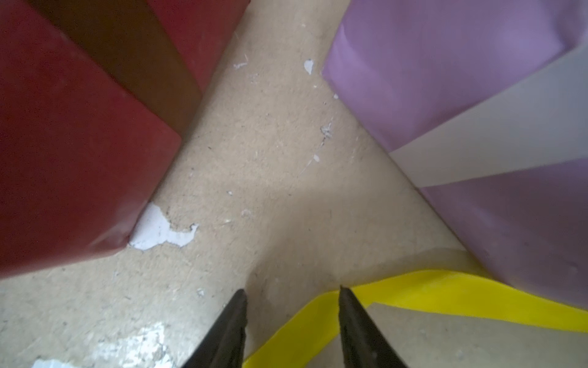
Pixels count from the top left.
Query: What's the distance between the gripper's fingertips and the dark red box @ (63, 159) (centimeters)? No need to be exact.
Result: 9 cm
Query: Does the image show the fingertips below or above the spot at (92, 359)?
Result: above
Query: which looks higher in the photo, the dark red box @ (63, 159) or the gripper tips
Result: the dark red box @ (63, 159)
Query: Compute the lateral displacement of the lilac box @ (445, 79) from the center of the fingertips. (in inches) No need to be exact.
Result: right by 2 in
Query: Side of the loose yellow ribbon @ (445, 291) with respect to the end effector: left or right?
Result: right
